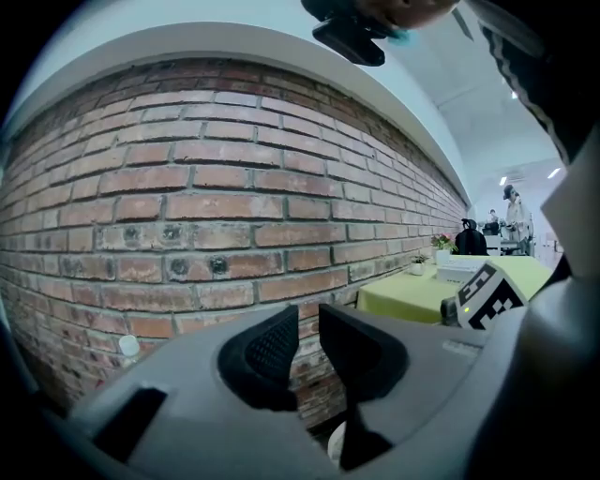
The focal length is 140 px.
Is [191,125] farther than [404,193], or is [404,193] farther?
[404,193]

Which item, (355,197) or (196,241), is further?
(355,197)

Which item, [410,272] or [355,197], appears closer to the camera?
[355,197]

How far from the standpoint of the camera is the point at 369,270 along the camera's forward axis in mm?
408

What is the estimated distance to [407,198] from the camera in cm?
54.1

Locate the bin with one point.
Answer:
[335, 442]

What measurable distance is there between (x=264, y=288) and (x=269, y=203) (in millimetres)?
175

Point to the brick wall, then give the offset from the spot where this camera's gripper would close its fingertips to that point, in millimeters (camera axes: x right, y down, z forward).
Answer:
(234, 206), offset (-141, -114, 147)

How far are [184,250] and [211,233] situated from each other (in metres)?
0.061

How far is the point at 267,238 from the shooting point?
11.14 inches

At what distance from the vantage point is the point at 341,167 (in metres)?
0.376

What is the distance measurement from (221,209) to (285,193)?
0.448 ft

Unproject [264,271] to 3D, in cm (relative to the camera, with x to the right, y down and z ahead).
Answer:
(-7.8, 6.8, 27.8)

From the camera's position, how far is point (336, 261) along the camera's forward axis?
0.354m

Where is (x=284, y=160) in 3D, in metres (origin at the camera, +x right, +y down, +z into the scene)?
(-0.043, -0.179, 0.303)

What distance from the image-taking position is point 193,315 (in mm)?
212

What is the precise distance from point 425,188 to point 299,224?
856 mm

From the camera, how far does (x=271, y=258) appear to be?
0.934 ft

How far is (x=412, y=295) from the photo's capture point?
0.888ft
